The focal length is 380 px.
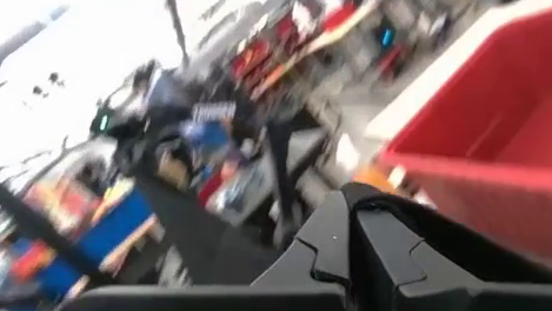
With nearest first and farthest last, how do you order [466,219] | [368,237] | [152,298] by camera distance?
1. [152,298]
2. [368,237]
3. [466,219]

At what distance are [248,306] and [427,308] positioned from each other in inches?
1.13

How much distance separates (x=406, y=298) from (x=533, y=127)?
865 millimetres

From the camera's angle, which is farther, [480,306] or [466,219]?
[466,219]

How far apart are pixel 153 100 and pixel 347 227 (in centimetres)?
72.9

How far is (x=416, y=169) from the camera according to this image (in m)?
0.580

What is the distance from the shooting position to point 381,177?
29.70 inches

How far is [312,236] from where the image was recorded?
76mm

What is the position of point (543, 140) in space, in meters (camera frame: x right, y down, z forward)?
(0.524, -0.028, 0.699)

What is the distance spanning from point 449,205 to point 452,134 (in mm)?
167

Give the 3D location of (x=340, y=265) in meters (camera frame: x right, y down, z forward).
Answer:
(0.011, 0.019, 0.065)

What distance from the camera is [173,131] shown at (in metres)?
0.754

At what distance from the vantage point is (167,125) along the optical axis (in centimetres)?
74.9

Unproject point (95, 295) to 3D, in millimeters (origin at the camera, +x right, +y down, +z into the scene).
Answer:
(-16, 13, 36)

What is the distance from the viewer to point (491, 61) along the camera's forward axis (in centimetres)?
73.1

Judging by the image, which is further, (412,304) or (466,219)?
(466,219)

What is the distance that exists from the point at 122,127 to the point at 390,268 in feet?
2.416

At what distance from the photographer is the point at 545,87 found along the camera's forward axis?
761 mm

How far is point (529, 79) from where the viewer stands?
76.4cm

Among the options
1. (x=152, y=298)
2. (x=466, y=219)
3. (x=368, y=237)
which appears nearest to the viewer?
(x=152, y=298)

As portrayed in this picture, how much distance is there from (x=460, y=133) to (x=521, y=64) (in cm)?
22.0

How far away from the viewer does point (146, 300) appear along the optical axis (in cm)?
3.5
